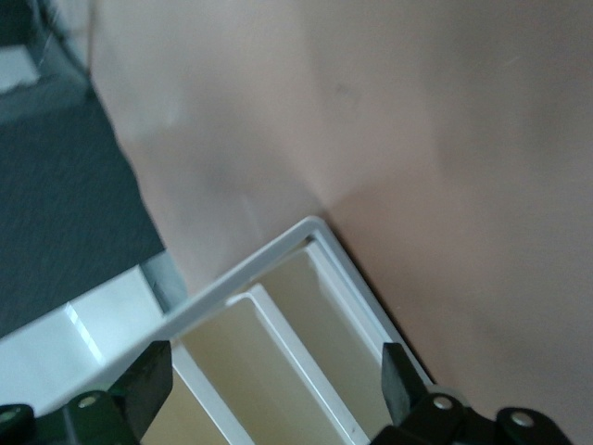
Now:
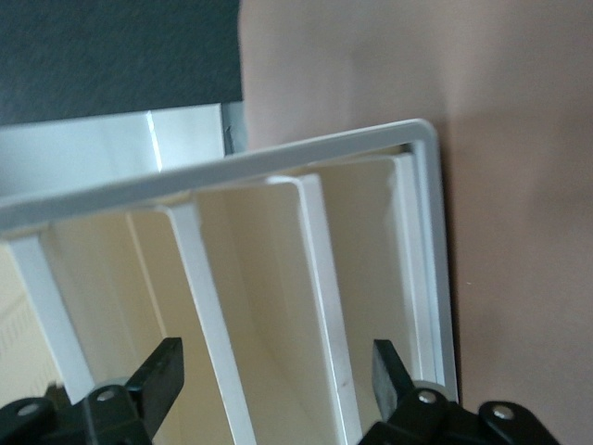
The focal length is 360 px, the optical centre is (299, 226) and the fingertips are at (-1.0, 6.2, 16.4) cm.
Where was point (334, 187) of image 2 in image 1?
[276, 287]
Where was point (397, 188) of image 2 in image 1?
[318, 267]
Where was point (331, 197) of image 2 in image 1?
[277, 296]
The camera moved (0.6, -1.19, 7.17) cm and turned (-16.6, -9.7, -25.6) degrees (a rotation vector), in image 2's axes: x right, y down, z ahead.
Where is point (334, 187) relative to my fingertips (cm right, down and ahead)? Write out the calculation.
In image 1: (276, 287)
Lens distortion: small
Corrected for the turn = (276, 287) rotated by (16.6, 9.7, 25.6) degrees = (335, 183)
Parallax in y = 183 − 187 = -4 px, too small to triangulate
Depth by eye ≈ 28.2 cm
Right of the camera = (x − centre x) × depth ÷ focal length = (334 − 299) × 28.2 ÷ 360 = 2.7 cm
Down from the camera = (y − centre y) × depth ÷ focal length = (187 − 226) × 28.2 ÷ 360 = -3.1 cm
From the fingertips = (right, down, depth) − fingertips = (2.7, -3.1, 28.2) − (-1.0, 6.2, 16.4) = (3.7, -9.3, 11.8) cm
Would the fingertips close on that exact spot? no
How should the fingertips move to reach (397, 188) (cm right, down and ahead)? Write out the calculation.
In image 1: (318, 267)
Lens distortion: small, but the point shifts too little to triangulate reliably
Depth by eye ≈ 23.3 cm
Right of the camera = (x − centre x) × depth ÷ focal length = (397 − 299) × 23.3 ÷ 360 = 6.3 cm
Down from the camera = (y − centre y) × depth ÷ focal length = (188 − 226) × 23.3 ÷ 360 = -2.5 cm
From the fingertips = (right, down, depth) − fingertips = (6.3, -2.5, 23.3) − (-1.0, 6.2, 16.4) = (7.3, -8.7, 6.9) cm
Would the fingertips close on that exact spot? no
